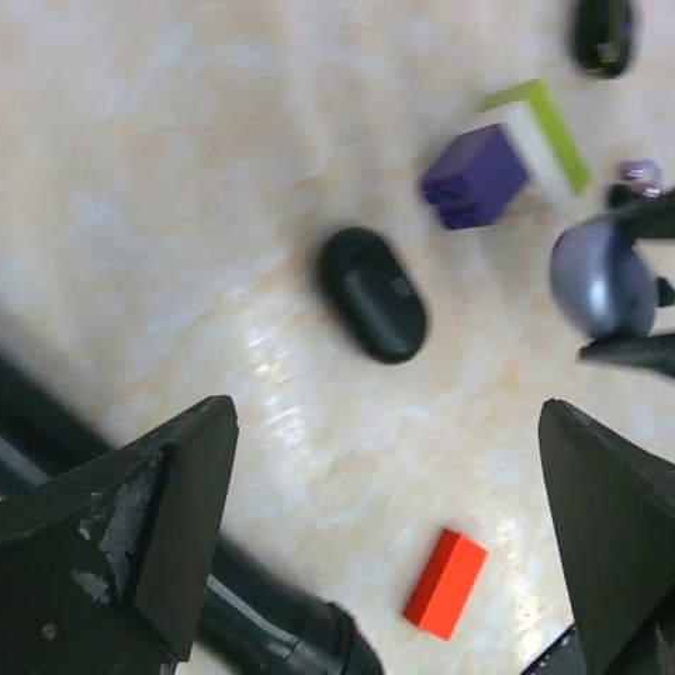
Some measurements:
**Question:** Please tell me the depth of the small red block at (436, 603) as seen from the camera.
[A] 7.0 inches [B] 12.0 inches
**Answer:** B

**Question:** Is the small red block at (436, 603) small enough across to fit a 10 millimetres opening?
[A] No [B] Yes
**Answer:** A

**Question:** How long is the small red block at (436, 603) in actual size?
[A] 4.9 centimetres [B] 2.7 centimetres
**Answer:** A

